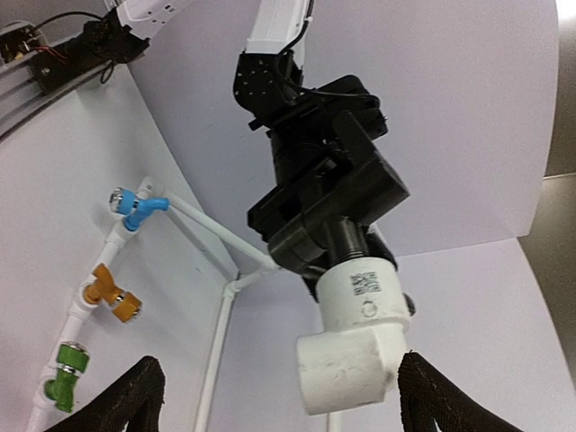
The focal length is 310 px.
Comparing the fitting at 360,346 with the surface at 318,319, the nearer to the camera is the fitting at 360,346.
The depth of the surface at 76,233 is 42.6 centimetres.
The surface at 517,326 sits 60.5 centimetres from the camera.
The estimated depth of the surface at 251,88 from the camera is 29.1 centimetres.
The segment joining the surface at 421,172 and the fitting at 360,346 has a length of 70.3 centimetres.
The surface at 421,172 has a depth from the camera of 70.8 centimetres.
